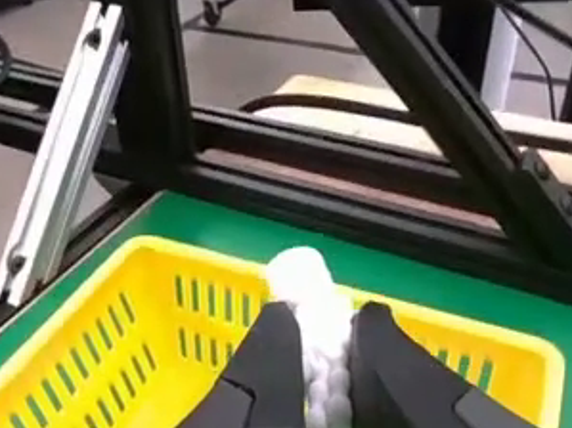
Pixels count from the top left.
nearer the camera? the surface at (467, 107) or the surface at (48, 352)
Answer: The surface at (48, 352)
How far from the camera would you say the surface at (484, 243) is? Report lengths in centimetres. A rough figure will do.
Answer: 27 centimetres
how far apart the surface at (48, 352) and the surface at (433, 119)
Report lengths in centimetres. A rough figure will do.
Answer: 16 centimetres
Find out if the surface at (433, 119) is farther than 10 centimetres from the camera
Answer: Yes
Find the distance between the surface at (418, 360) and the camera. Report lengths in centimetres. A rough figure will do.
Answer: 8 centimetres
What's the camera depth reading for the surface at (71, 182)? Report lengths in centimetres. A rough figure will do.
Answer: 29 centimetres
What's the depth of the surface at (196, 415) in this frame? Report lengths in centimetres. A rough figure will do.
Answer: 7 centimetres
